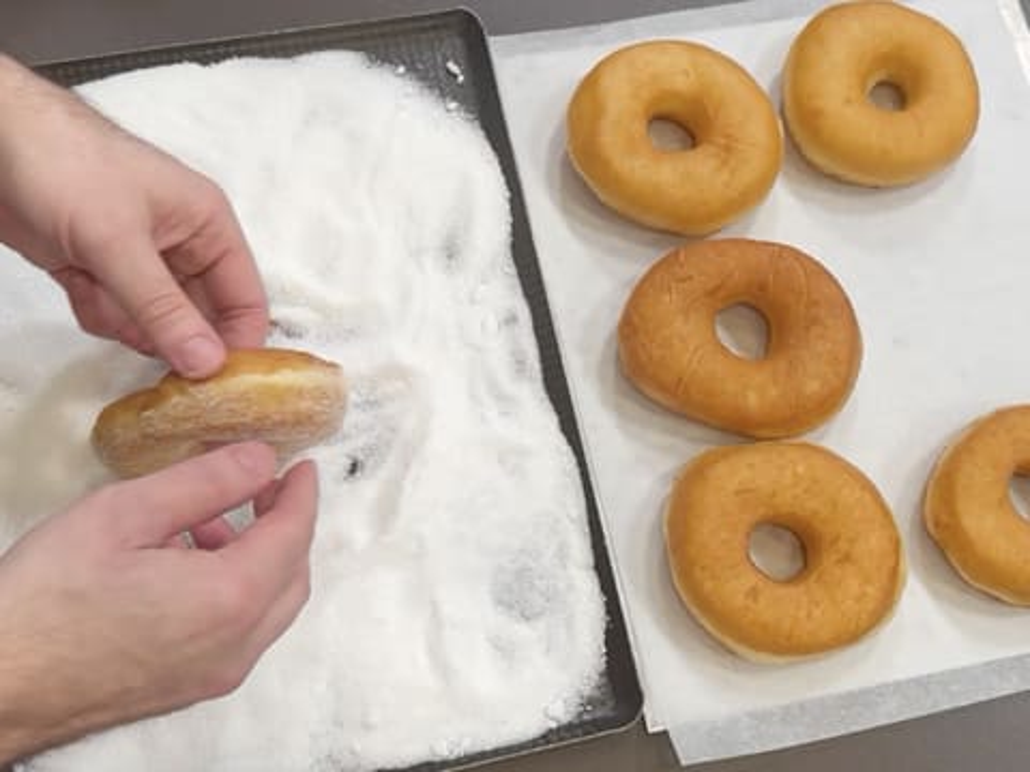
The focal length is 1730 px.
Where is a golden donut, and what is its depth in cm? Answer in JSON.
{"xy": [224, 410], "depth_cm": 61.4}
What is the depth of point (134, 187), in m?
0.593
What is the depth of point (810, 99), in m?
0.764
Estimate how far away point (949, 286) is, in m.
0.762
